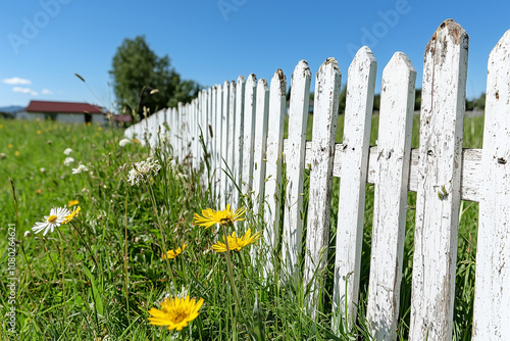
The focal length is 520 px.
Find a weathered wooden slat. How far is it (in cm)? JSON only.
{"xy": [353, 187], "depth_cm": 153.7}
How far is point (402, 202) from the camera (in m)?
1.41
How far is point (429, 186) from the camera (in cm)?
134.9
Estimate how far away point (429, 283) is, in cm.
135.6
